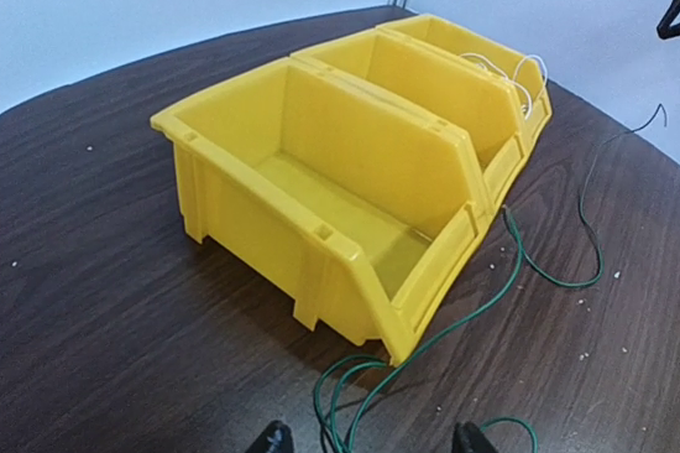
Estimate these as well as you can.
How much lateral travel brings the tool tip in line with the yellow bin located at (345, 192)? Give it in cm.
2.0 centimetres left
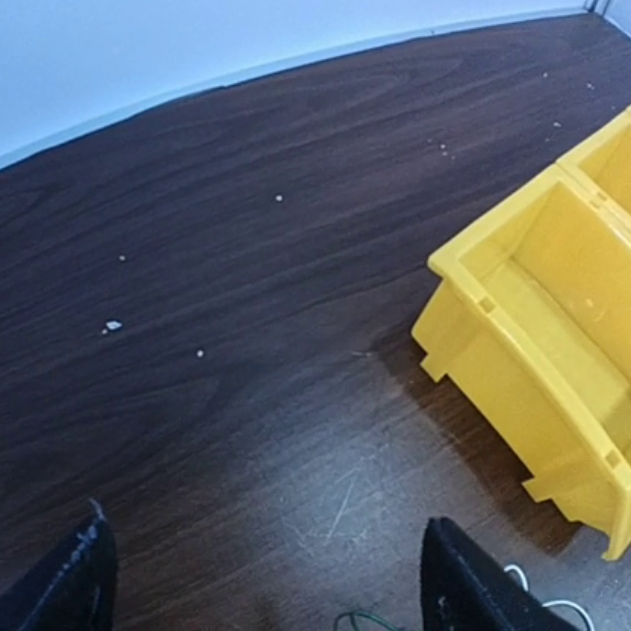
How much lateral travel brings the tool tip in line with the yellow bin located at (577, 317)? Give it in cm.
19.9 centimetres right
